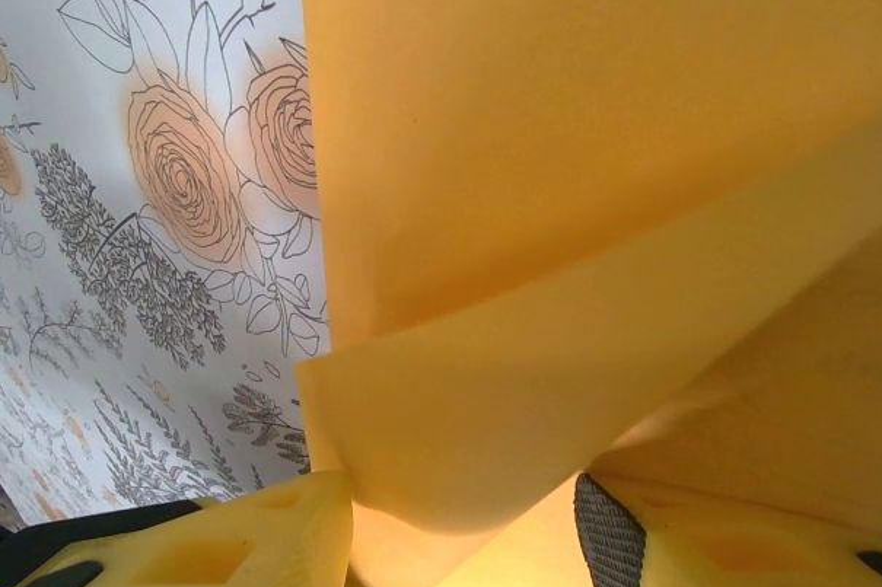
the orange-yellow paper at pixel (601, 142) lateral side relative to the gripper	Right
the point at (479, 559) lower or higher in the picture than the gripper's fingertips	Lower
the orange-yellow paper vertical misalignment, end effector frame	5.8 centimetres up
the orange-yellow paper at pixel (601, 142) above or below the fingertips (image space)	Above
